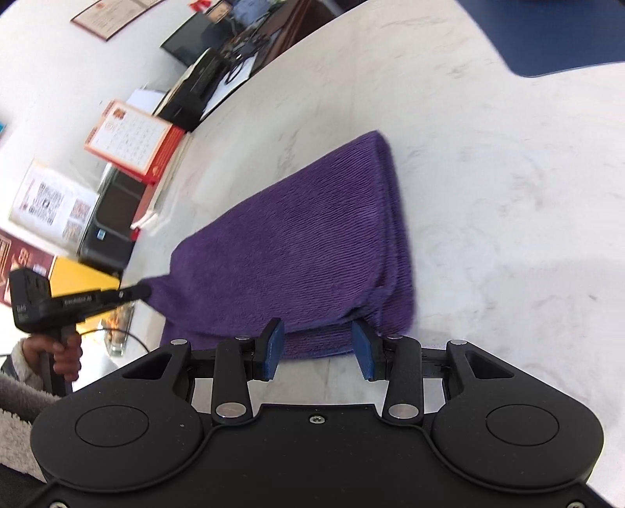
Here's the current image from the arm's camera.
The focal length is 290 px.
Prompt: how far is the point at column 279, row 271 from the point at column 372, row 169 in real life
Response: 10.4 centimeters

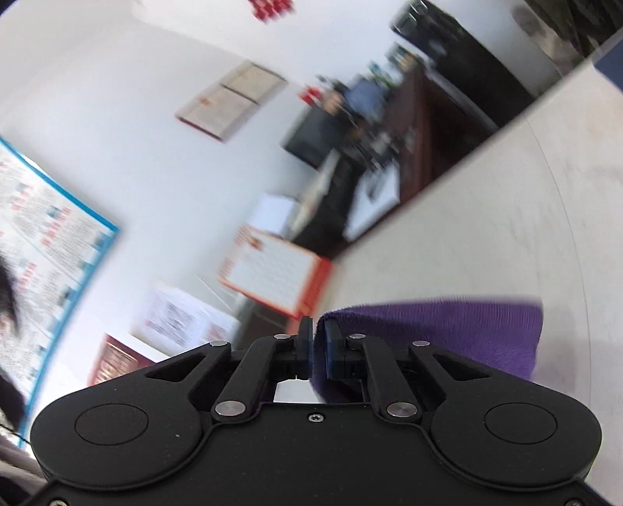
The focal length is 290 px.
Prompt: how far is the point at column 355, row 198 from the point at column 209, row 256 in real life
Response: 59.9 centimeters

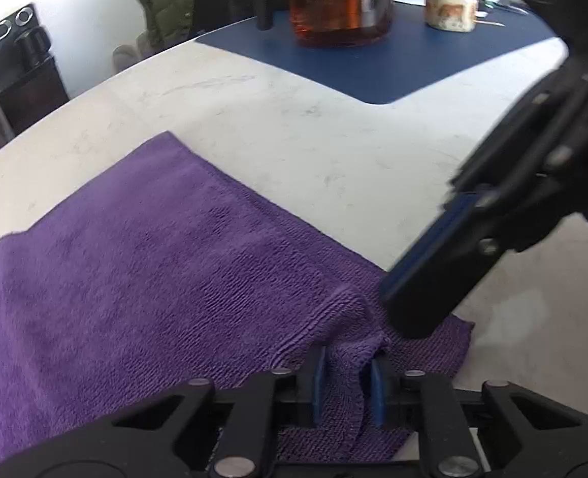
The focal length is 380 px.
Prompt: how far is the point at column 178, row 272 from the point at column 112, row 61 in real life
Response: 189.5 centimeters

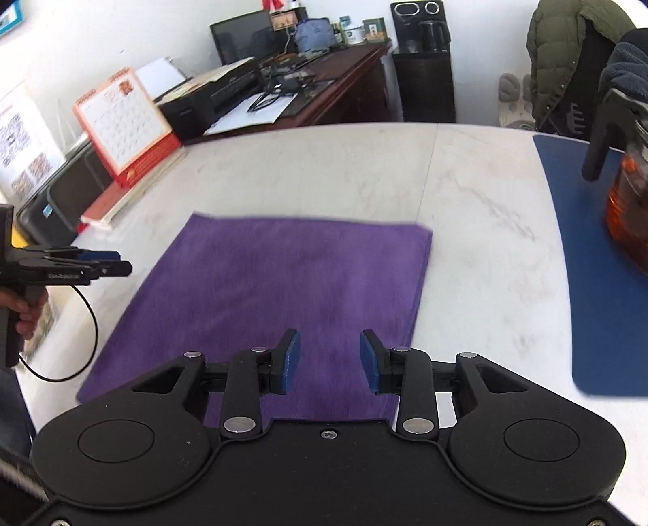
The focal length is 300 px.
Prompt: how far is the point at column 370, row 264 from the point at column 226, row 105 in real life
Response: 83.0 centimeters

